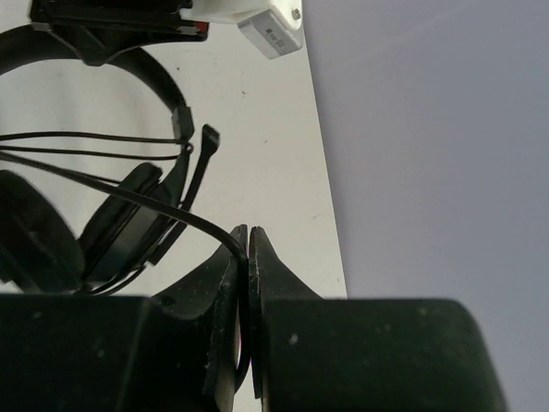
Operator: Tapping the ear cup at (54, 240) on its left edge sends it which way, away from the centre or toward the centre of the image?
Robot: Toward the centre
Operator: Taking rightward in the camera view as positive, is the sideways position of the black headphones minus that of the gripper positive or negative?
Robot: Negative
Operator: In a sideways sweep starting at the far right edge of the camera view, does the gripper line up with the black headphones after or before its current spot?
Robot: After
Operator: If this photo were printed mirror-reversed across a two-page spread, which page would the ear cup be on, right or left?
Robot: Right
